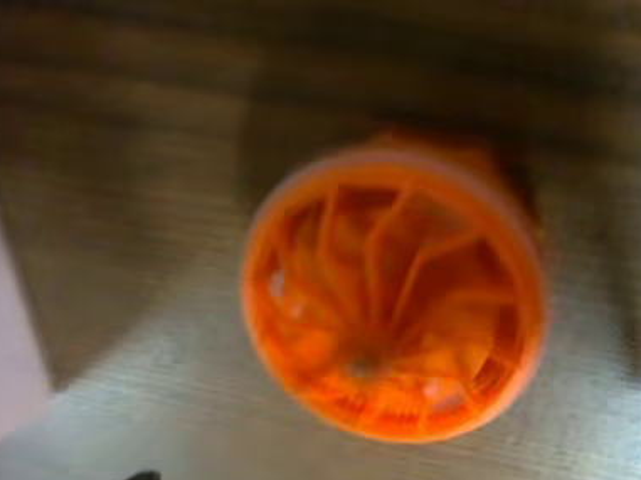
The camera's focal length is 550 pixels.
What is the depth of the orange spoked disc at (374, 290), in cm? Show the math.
Physical span ≈ 5.1 cm
Edges: (243, 290), (544, 290)
Span in the image = 544 − 243 = 301 px
Depth = focal length × physical span ÷ span in the image = 550 × 5.1 ÷ 301 = 9.3 cm
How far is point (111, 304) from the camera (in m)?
0.14
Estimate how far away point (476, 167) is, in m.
0.09
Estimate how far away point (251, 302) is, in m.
0.10
